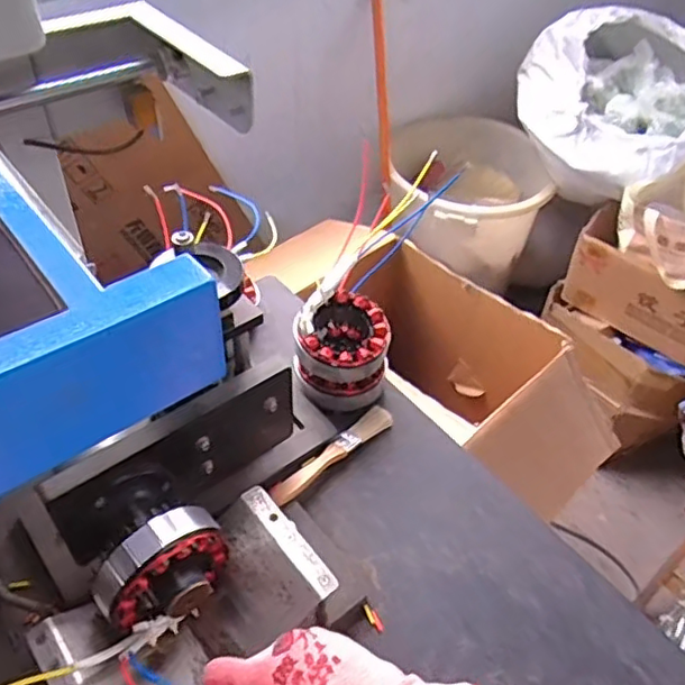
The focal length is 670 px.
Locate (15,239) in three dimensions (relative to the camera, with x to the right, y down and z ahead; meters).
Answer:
(-0.109, -0.034, 0.222)

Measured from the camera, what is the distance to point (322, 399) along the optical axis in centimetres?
63.3

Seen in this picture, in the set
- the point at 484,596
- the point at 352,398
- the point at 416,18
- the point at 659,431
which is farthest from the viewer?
the point at 416,18

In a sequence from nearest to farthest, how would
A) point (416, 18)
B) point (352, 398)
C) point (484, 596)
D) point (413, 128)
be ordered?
point (484, 596), point (352, 398), point (416, 18), point (413, 128)

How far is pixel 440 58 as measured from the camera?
161.3 centimetres

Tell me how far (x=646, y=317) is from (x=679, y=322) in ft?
0.226

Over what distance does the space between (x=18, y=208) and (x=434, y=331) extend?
1131 millimetres

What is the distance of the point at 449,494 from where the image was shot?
1.937 ft

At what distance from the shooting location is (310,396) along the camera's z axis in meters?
0.635

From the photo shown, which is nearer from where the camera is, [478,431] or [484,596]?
[484,596]

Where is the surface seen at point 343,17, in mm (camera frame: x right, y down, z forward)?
(1, -665, 1370)

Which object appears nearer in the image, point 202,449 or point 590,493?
point 202,449

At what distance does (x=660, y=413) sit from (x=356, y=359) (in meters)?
0.992

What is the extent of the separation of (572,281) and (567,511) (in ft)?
1.638

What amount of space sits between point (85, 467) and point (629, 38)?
1.388 metres

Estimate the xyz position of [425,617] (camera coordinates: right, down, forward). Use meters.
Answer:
(0.063, 0.210, 0.512)

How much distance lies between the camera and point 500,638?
504 millimetres

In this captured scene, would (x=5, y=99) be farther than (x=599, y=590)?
No

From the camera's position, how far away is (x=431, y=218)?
1.436 meters

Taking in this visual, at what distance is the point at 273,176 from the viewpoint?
1484mm

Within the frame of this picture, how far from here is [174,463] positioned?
48.1 centimetres

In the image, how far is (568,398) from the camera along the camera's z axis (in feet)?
3.552

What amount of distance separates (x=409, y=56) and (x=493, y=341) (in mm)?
762
